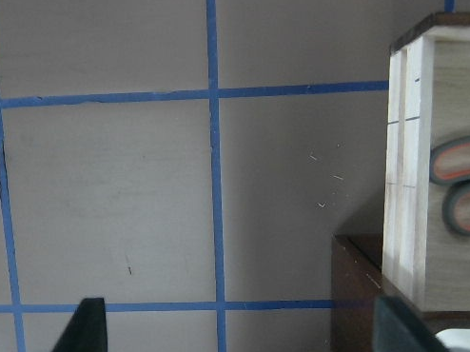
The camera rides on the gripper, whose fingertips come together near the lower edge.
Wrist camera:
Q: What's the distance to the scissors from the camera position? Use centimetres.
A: 35.6
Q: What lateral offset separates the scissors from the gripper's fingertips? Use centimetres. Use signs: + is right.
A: 20.2
